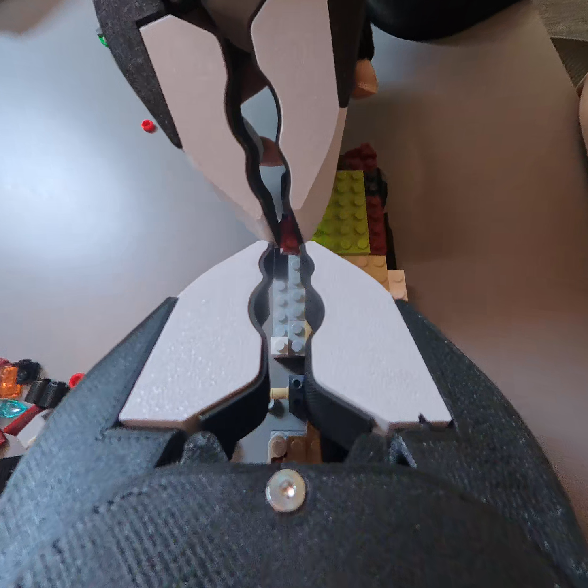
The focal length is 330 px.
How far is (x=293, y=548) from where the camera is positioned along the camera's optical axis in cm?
4.7

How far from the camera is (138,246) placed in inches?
7.30

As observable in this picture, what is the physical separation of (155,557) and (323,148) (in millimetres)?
117

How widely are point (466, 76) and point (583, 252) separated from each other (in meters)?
0.141

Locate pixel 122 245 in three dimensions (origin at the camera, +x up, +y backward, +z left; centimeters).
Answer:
(3.0, -18.5, 10.0)

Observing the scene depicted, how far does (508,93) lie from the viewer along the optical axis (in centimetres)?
21.4

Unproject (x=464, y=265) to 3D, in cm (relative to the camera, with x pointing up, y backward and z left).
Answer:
(1.7, -18.1, -9.4)

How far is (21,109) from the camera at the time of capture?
214mm

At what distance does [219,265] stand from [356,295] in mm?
46

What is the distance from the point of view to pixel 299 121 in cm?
11.3

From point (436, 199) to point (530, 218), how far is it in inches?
2.10

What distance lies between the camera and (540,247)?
183mm

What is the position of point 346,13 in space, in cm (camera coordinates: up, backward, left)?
(9.0, -9.7, -1.7)

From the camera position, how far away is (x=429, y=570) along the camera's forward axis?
0.151ft

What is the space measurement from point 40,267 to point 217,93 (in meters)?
0.148

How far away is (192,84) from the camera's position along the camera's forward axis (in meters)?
0.111

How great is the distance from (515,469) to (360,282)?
2.27 inches

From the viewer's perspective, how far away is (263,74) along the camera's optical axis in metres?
0.107
